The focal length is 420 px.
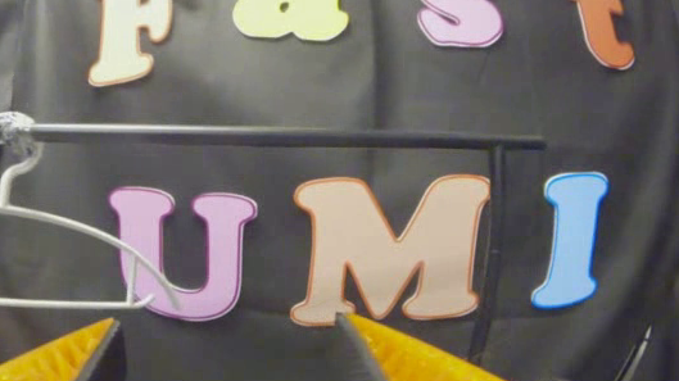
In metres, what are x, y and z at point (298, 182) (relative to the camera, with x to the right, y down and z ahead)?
(-0.073, -0.015, 0.727)

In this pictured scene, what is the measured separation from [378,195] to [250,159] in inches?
9.52

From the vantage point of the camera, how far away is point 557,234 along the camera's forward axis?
733 mm

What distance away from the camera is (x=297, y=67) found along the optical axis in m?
0.747

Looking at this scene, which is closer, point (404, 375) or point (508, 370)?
point (404, 375)

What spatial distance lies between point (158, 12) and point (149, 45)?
0.098 m

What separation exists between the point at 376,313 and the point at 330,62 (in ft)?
1.761

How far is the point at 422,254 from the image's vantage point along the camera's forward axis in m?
0.713

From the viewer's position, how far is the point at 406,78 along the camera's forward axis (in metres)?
0.754

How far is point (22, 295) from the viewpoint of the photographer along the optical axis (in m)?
0.693

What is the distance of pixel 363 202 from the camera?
694 mm

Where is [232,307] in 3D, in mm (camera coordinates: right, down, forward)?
(-192, 258, 736)

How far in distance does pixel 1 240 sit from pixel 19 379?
0.905m

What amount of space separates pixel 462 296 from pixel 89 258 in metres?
0.758

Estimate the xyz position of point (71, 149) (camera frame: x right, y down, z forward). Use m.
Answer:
(-0.565, -0.093, 0.728)

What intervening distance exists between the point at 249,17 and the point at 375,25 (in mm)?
263

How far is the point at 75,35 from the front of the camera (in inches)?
29.98

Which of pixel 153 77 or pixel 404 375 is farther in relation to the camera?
pixel 153 77

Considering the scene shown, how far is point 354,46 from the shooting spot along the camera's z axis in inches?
29.70

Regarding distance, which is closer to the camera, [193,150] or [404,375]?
[404,375]

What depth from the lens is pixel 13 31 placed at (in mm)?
720
